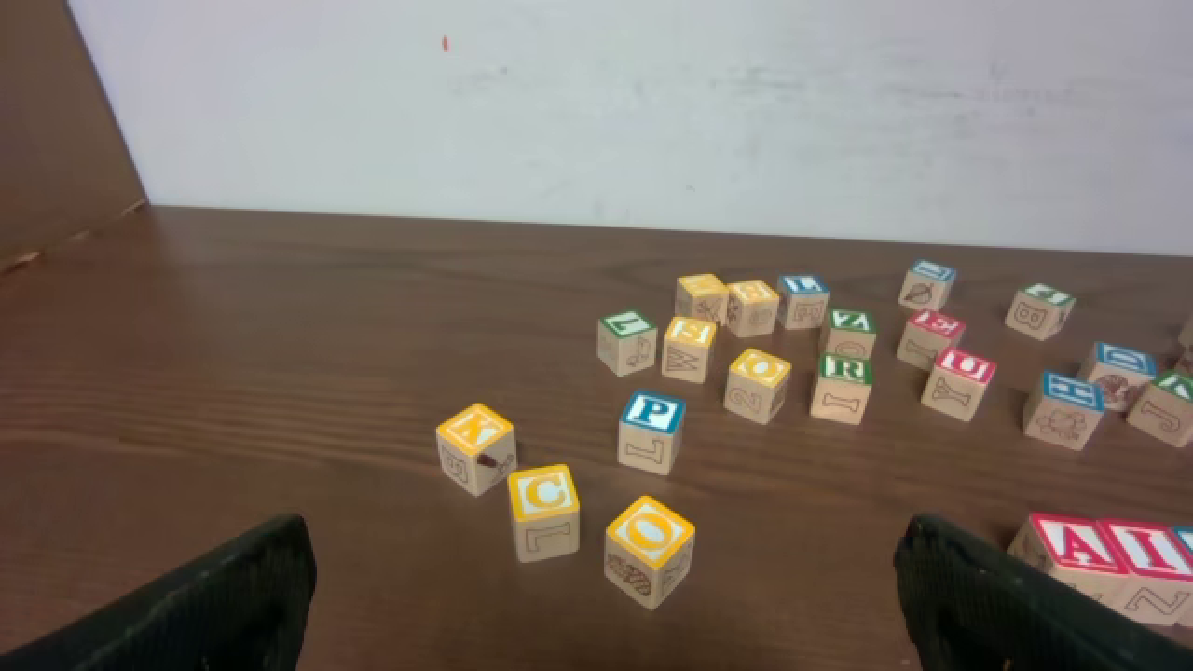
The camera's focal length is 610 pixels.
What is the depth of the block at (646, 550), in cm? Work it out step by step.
Physical size ≈ 4.1 cm
Edges: (619, 588), (675, 513)
Size in the image = √((675 − 619)² + (588 − 513)²) = 94 px
Depth = focal length × physical size / size in the image = 610 × 4.1 / 94 = 26.6 cm
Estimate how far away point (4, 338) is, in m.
0.431
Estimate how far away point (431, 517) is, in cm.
30.5
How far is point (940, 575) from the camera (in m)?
0.084
